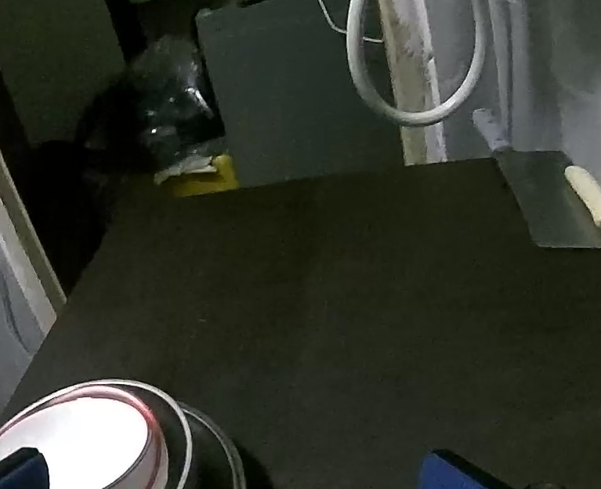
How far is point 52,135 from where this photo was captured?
1661 millimetres

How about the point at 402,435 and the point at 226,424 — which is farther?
the point at 226,424

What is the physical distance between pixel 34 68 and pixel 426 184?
4.725 feet

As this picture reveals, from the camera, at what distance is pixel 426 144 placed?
0.847 meters

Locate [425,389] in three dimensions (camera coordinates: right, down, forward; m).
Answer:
(0.074, 0.082, 0.322)

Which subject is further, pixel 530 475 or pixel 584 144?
pixel 584 144

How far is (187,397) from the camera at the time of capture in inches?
13.83

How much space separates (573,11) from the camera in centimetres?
43.6

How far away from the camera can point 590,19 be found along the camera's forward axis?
0.405 metres

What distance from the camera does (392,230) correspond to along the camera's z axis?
483 millimetres

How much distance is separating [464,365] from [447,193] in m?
0.225

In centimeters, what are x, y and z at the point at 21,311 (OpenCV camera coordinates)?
(-54.0, 12.3, 102.7)

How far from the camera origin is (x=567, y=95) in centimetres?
50.3

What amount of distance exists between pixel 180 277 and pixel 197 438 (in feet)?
0.743

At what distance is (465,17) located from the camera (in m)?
0.709

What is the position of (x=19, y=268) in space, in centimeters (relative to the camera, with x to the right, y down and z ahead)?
(-51.8, 3.6, 98.2)

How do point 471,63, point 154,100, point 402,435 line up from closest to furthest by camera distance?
point 402,435
point 471,63
point 154,100

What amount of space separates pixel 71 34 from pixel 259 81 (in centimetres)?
94.0

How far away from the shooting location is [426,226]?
1.570 feet

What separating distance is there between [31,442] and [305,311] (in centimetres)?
21.7

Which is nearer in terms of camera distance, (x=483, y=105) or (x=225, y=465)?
(x=225, y=465)

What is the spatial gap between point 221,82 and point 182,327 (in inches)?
33.80

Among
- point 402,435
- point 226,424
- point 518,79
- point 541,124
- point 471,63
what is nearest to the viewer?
point 402,435
